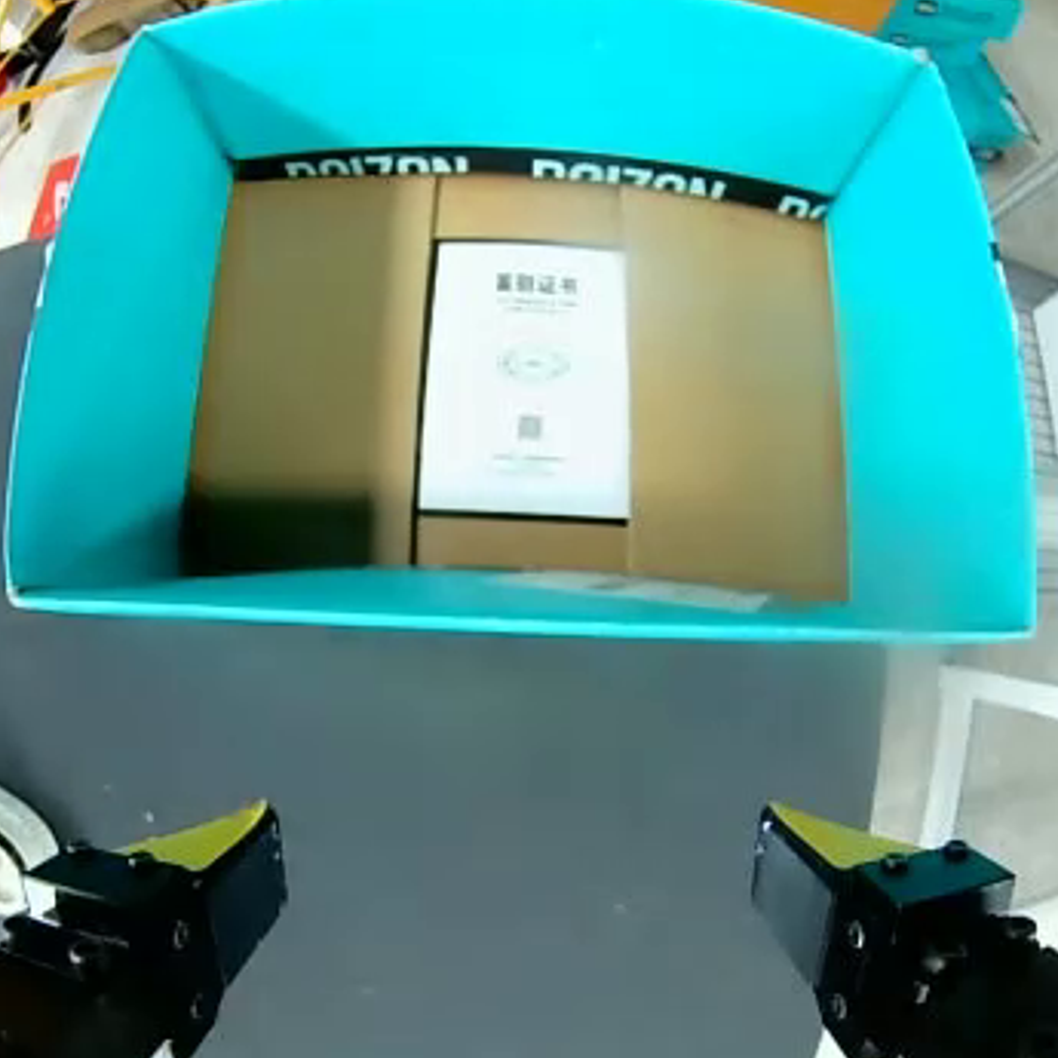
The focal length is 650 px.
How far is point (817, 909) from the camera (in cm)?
8.7
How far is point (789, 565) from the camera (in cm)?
34.4
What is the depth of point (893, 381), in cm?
28.7
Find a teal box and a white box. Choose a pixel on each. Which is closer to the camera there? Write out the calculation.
Teal box: at (627, 72), depth ≈ 24.3 cm
White box: at (525, 424), depth ≈ 34.6 cm
Depths: 24.3 < 34.6
Answer: teal box
